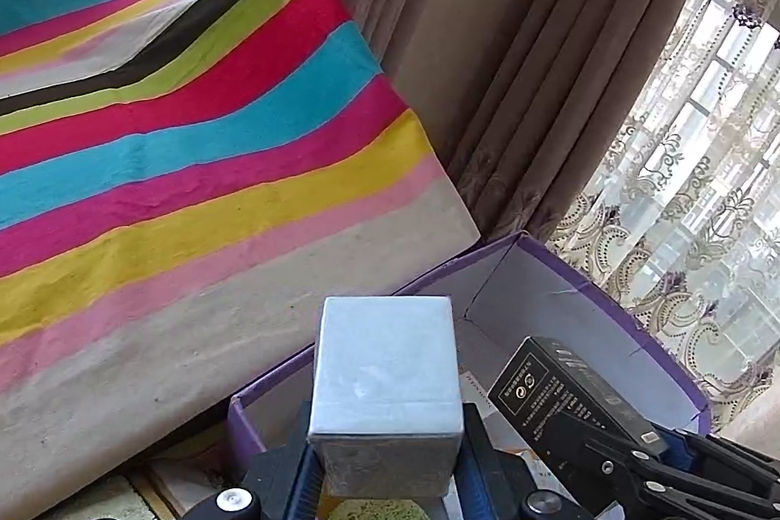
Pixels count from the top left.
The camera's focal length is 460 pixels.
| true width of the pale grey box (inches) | 1.3 |
